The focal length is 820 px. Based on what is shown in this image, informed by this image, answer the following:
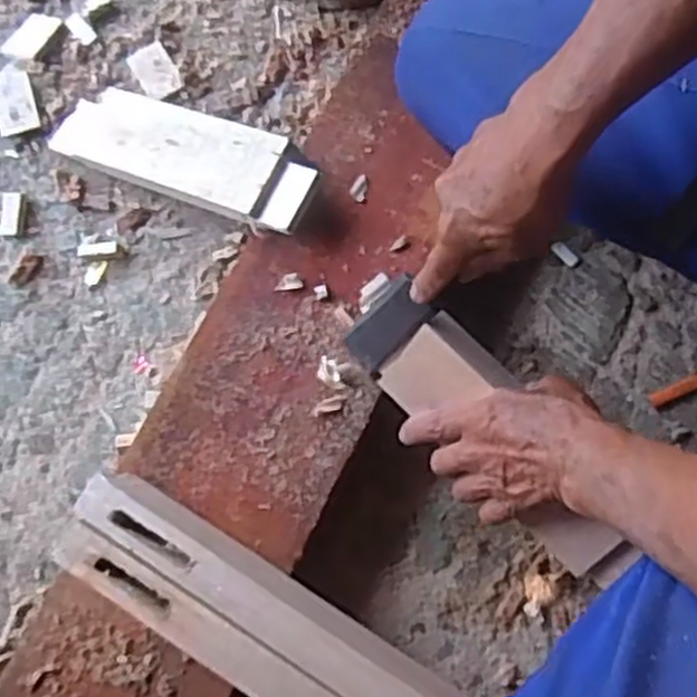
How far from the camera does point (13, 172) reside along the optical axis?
0.798m

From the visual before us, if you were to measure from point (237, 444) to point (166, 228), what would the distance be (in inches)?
9.02

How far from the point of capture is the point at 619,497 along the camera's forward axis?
46.4cm

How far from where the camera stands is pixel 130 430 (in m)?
0.736

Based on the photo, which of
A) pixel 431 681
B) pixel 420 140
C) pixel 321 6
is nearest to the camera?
pixel 431 681

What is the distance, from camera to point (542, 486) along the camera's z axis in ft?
1.790

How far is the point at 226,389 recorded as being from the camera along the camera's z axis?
0.667m

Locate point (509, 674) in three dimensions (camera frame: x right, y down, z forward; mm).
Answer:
(130, 256, 665)

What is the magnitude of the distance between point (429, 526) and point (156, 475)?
8.61 inches

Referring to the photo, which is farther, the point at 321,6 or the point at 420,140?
the point at 321,6

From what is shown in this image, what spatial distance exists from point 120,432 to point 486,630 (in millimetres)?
344

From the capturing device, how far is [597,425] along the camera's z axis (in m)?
0.517

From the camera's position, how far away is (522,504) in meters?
0.560

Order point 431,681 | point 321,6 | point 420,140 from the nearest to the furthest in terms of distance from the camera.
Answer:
point 431,681 → point 420,140 → point 321,6

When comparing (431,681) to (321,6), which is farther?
(321,6)

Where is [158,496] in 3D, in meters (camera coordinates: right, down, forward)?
(-0.135, 0.106, 0.651)

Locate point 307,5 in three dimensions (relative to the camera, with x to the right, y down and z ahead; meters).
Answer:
(-0.038, -0.331, 0.785)

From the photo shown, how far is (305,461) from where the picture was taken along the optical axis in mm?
653

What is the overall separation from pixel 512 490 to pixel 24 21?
0.641 m

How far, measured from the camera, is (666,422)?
0.680 meters

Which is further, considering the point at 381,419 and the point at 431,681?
the point at 381,419

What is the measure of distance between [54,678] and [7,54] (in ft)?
1.792

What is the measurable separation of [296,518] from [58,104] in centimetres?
43.8
